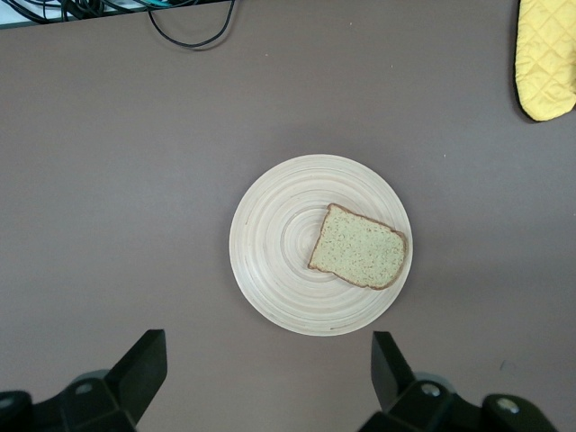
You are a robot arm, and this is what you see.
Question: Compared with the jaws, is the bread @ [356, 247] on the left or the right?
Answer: For the bread @ [356, 247], it's right.

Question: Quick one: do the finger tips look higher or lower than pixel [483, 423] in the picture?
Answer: In the picture, the finger tips appear higher than pixel [483, 423].

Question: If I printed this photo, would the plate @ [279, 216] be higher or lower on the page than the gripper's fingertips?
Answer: In the photo, the plate @ [279, 216] appears higher than the gripper's fingertips.

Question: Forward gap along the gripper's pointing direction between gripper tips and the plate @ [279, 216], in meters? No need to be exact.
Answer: 0.44 meters more.

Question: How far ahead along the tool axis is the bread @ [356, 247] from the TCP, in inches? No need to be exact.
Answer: Close to 16 inches.

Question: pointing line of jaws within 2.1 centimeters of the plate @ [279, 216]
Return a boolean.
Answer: False

